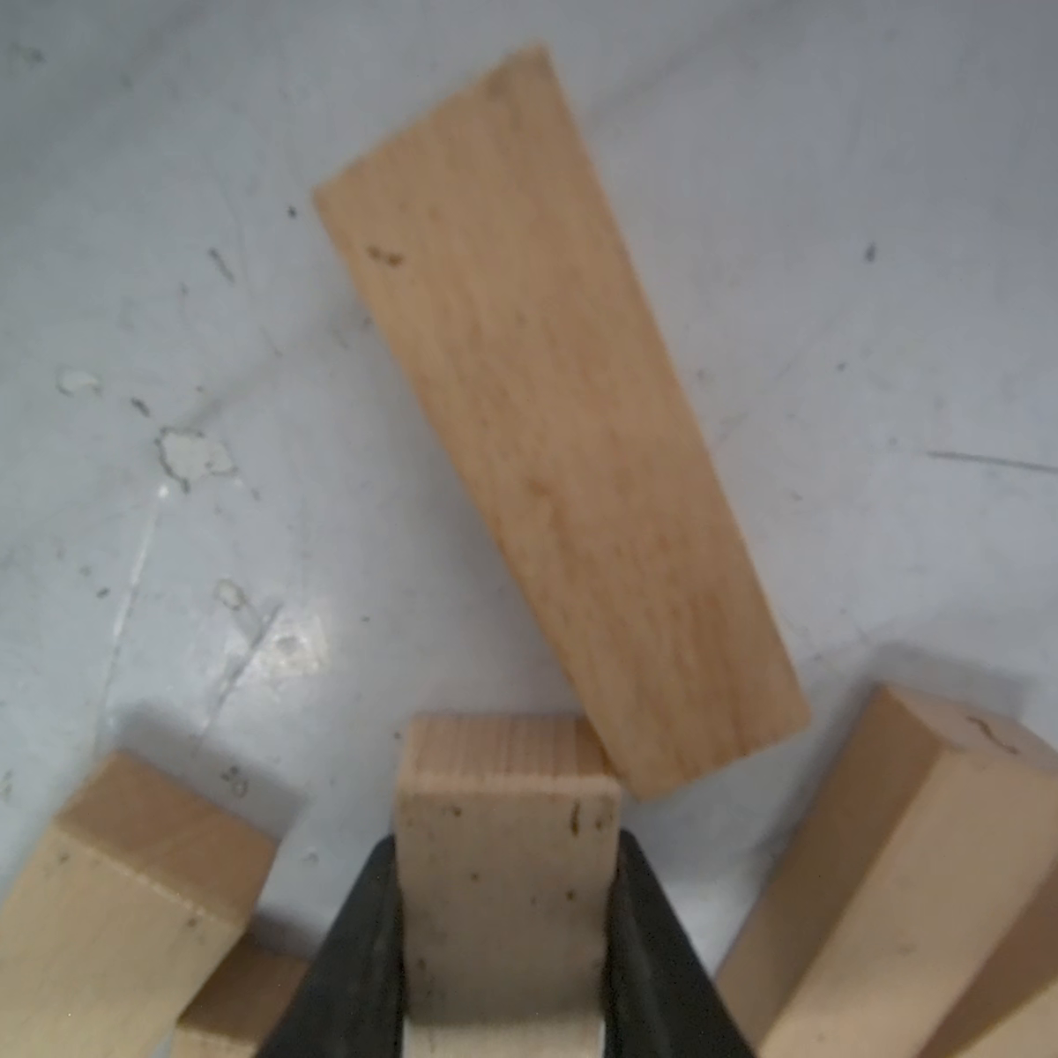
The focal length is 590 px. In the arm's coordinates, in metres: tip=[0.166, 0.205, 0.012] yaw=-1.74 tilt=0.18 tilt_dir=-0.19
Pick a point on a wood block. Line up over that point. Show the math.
Wood block: at (949, 809)
Spot straight below the gripper: (509, 866)
Error right in the picture ≈ 0.056 m
Error up in the picture ≈ 0.021 m
Picture right, in the arm's axes = (cos(yaw), sin(yaw)) = (cos(-1.74), sin(-1.74)) = (-0.168, -0.986)
Picture up, in the arm's axes = (-sin(yaw), cos(yaw)) = (0.986, -0.168)
Move = error right · picture right + error up · picture up = 0.056 · (-0.168, -0.986) + 0.021 · (0.986, -0.168) = (0.011, -0.059) m
New position = tip + move = (0.166, 0.205) + (0.011, -0.059) = (0.177, 0.146) m
Distance to move = √(0.011² + (-0.059)²) = 0.060 m
Lined up before moving (within 0.02 m)? 0.060 ≥ 0.02, so no
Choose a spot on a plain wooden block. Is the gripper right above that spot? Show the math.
Plain wooden block: at (114, 927)
Spot straight below the gripper: (509, 866)
Error right in the picture ≈ -0.053 m
Error up in the picture ≈ 0.004 m
Picture right, in the arm's axes = (cos(yaw), sin(yaw)) = (cos(-1.74), sin(-1.74)) = (-0.168, -0.986)
Picture up, in the arm's axes = (-sin(yaw), cos(yaw)) = (0.986, -0.168)
Move = error right · picture right + error up · picture up = -0.053 · (-0.168, -0.986) + 0.004 · (0.986, -0.168) = (0.013, 0.052) m
New position = tip + move = (0.166, 0.205) + (0.013, 0.052) = (0.179, 0.257) m
Distance to move = √(0.013² + 0.052²) = 0.054 m
Lined up (within 0.02 m)? 0.054 ≥ 0.02, so no
